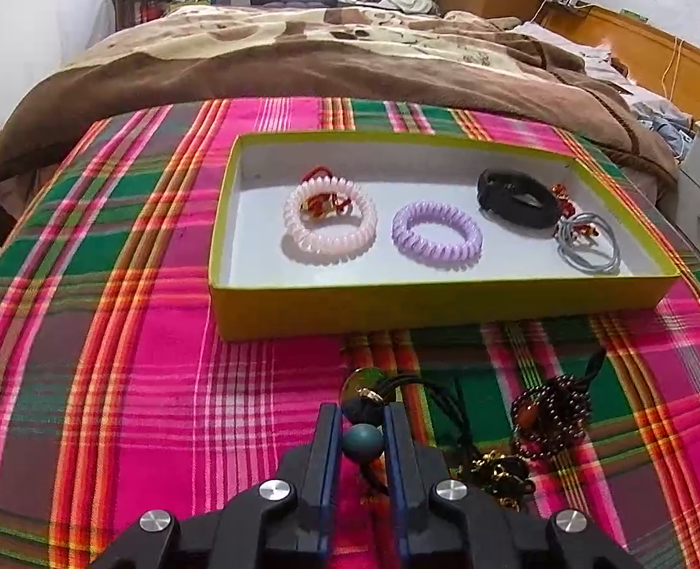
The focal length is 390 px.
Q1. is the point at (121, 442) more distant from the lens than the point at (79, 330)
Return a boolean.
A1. false

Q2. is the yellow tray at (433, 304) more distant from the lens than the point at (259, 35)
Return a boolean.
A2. false

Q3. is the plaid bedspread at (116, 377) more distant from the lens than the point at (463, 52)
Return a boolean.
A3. false

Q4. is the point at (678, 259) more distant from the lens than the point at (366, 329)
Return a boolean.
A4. true

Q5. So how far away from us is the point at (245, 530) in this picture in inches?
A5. about 2.4 inches

